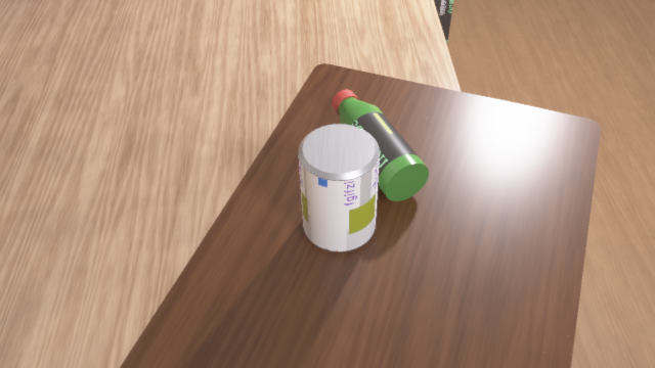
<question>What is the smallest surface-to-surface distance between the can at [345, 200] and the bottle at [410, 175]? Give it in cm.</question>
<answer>1.7 centimetres.</answer>
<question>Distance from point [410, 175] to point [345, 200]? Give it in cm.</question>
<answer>11.0 centimetres.</answer>
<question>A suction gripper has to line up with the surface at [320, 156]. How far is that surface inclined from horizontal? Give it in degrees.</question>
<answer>0°.</answer>
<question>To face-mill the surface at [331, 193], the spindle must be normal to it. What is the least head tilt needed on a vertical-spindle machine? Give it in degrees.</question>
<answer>90°.</answer>
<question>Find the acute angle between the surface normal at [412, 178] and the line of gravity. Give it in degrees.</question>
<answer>90°.</answer>
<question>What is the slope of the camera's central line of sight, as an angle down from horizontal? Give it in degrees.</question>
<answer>46°.</answer>
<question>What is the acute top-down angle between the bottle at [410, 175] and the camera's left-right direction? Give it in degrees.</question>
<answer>65°.</answer>
